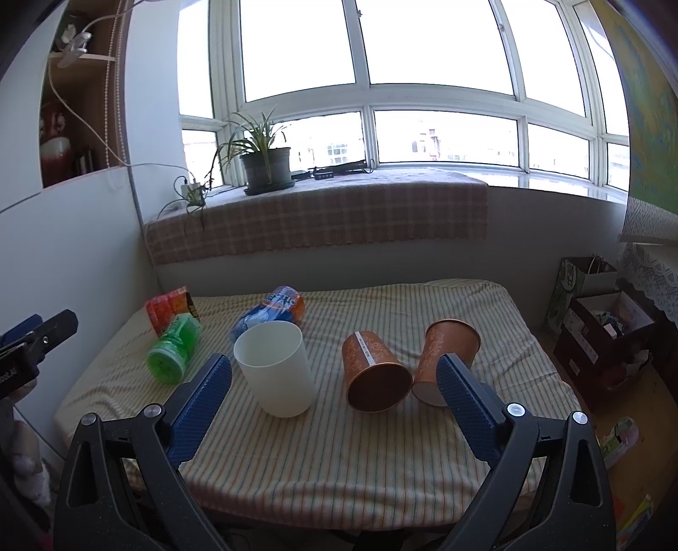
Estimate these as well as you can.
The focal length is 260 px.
Any idea how far the point at (483, 206) is from the point at (245, 320)?
1. 11.1 centimetres 2. 24.3 centimetres 3. 53.3 centimetres
3
Any idea how far the point at (446, 209) is from the point at (443, 425)?
1. 21.6 centimetres 2. 44.6 centimetres 3. 10.5 centimetres
2
Any idea how far the point at (537, 365) is from the point at (364, 88)?
1. 12.3 centimetres 2. 26.8 centimetres 3. 126.6 centimetres 4. 58.2 centimetres
3
How much farther from the camera is the point at (364, 88) than the point at (443, 425)?
1. 75.8 centimetres 2. 120.3 centimetres 3. 47.7 centimetres 4. 191.0 centimetres
1
